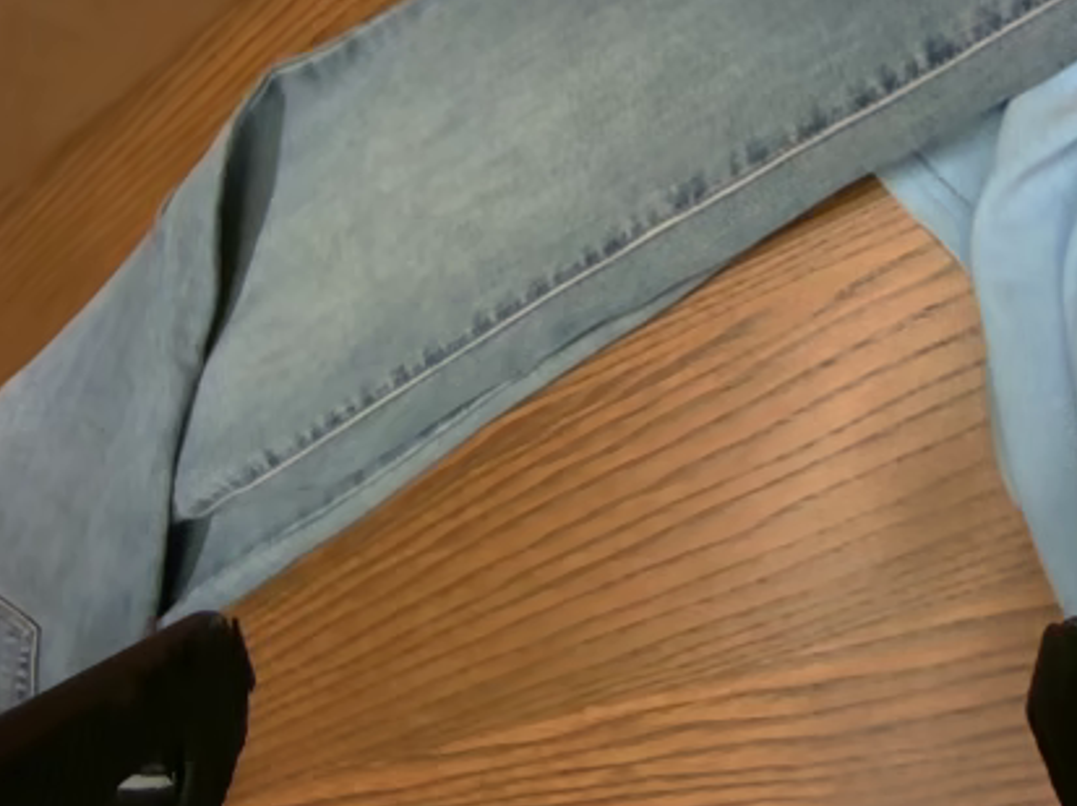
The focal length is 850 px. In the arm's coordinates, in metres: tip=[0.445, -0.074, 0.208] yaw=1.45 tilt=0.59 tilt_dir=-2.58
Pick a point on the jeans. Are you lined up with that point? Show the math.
Jeans: pixel (486, 176)
Spot straight below the gripper: (881, 465)
Gap right in the image ≈ -0.165 m
Gap up in the image ≈ 0.115 m
Image right, in the arm's axes = (cos(yaw), sin(yaw)) = (cos(1.45), sin(1.45)) = (0.121, 0.993)
Image up, in the arm's axes = (-sin(yaw), cos(yaw)) = (-0.993, 0.121)
Move = gap right × image right + gap up × image up = -0.165 × (0.121, 0.993) + 0.115 × (-0.993, 0.121) = (-0.134, -0.150) m
New position = tip + move = (0.445, -0.074) + (-0.134, -0.150) = (0.311, -0.224) m
Distance to move = √((-0.134)² + (-0.150)²) = 0.201 m
Lined up (within 0.02 m)? 0.201 ≥ 0.02, so no
